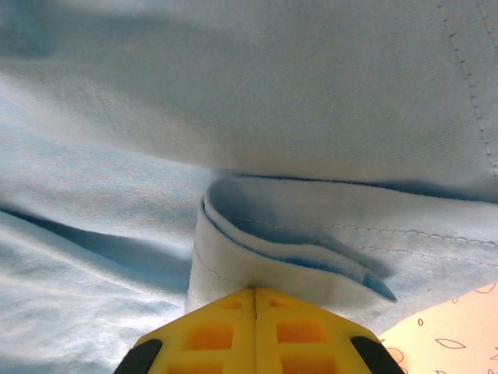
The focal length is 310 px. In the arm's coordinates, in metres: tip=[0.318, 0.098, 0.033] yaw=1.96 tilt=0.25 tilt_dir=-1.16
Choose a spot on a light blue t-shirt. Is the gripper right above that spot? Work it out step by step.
Light blue t-shirt: at (201, 149)
Going straight down, the gripper lands at: (268, 260)
Offset right in the picture ~ -0.020 m
Offset up in the picture ~ 0.043 m
Picture right, in the arm's axes = (cos(yaw), sin(yaw)) = (cos(1.96), sin(1.96)) = (-0.379, 0.925)
Picture up, in the arm's axes = (-sin(yaw), cos(yaw)) = (-0.925, -0.379)
Move = offset right * picture right + offset up * picture up = -0.020 * (-0.379, 0.925) + 0.043 * (-0.925, -0.379) = (-0.032, -0.035) m
Target = tip + move = (0.318, 0.098) + (-0.032, -0.035) = (0.286, 0.063) m
Length of the move = sqrt((-0.032)**2 + (-0.035)**2) = 0.047 m
Lined up (within 0.02 m)? 0.047 >= 0.02, so no
